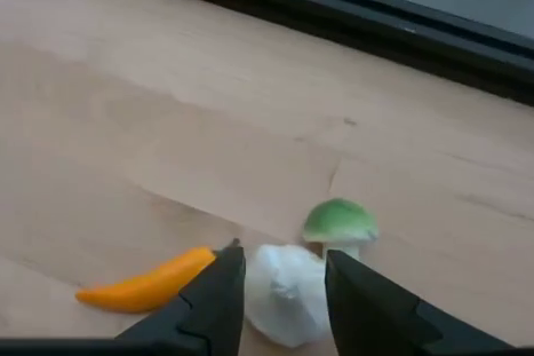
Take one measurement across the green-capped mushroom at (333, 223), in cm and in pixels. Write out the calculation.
True size ≈ 2.2 cm
Opposite edges: (313, 208), (361, 245)
Size in the image = sqrt((361 - 313)^2 + (245 - 208)^2) = 61 px
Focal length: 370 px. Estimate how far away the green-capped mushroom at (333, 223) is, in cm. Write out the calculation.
Distance = focal length * true size / size in the image = 370 * 2.2 / 61 = 13.3 cm
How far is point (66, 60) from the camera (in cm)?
18.6
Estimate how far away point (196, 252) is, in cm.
13.9
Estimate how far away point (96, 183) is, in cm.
16.1
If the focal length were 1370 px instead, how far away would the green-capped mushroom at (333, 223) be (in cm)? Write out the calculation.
Distance = focal length * true size / size in the image = 1370 * 2.2 / 61 = 49.4 cm
